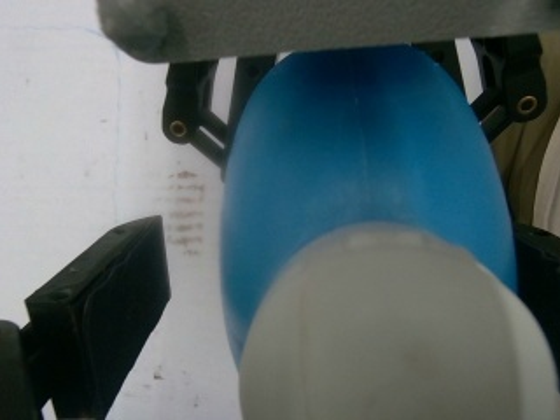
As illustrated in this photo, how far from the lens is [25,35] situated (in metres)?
0.326

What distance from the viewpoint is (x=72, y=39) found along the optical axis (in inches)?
12.72

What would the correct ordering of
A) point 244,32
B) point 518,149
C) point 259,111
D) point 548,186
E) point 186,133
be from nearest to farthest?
1. point 244,32
2. point 259,111
3. point 186,133
4. point 548,186
5. point 518,149

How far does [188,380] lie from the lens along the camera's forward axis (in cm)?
33.4

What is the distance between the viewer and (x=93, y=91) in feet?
1.065

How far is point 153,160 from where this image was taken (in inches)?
12.75

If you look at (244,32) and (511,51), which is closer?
(244,32)

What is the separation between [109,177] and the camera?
328 millimetres

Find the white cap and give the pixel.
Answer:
(396,333)

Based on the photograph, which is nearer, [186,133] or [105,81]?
[186,133]

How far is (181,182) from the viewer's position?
0.323 metres

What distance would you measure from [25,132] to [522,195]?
19.08 inches

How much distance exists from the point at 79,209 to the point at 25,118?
0.301 ft

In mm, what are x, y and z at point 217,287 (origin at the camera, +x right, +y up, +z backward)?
(-53, -67, -326)

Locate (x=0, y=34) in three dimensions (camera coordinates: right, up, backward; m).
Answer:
(-0.239, 0.151, -0.327)

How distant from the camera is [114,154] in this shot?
1.070ft

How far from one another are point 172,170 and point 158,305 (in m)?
0.228

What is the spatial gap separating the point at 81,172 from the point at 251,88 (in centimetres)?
29.0
